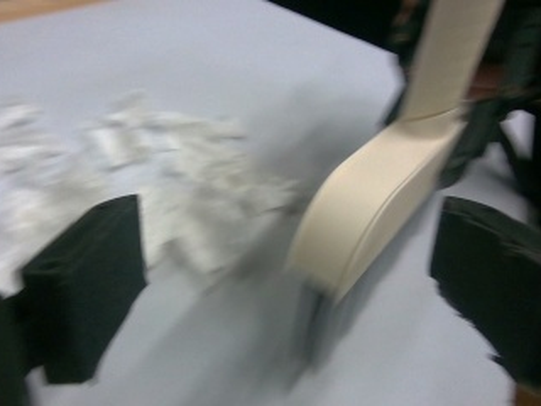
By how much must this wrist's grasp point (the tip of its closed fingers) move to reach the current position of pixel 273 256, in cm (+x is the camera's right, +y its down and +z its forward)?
(-0.3, 2.6, 11.5)

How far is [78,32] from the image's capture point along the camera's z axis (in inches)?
14.51

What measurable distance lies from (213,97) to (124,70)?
0.088m

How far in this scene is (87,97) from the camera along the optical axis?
296 mm

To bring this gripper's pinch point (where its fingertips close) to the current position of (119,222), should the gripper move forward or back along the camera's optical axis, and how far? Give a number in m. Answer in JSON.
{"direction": "back", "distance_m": 0.033}

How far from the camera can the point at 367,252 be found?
125mm

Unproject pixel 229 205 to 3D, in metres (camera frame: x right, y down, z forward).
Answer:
(-0.028, 0.002, 0.246)

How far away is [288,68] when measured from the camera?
1.378ft

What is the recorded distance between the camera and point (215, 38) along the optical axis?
0.433m

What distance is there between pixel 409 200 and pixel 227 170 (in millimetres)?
146

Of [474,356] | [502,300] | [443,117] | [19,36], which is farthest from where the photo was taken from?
[19,36]

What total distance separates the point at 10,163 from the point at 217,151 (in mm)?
137

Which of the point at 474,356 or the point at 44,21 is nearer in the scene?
the point at 474,356

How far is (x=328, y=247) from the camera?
119 mm

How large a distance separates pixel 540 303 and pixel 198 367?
0.481ft

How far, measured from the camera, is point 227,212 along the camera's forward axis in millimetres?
243

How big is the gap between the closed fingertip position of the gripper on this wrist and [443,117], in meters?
0.083

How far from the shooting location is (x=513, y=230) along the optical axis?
0.078 metres

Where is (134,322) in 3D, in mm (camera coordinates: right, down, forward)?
(-68, 60, 180)

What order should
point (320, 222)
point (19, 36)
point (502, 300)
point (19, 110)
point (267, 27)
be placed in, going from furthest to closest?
1. point (267, 27)
2. point (19, 36)
3. point (19, 110)
4. point (320, 222)
5. point (502, 300)

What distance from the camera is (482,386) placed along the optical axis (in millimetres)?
202

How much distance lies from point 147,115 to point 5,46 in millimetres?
159

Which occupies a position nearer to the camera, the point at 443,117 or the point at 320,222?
the point at 320,222

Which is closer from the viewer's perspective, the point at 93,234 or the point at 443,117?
the point at 93,234

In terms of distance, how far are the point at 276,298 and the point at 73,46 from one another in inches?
12.45

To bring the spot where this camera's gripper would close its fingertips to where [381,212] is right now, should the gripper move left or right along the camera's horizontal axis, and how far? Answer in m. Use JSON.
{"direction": "right", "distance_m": 0.031}

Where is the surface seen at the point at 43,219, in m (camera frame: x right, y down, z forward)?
(-0.133, 0.009, 0.207)
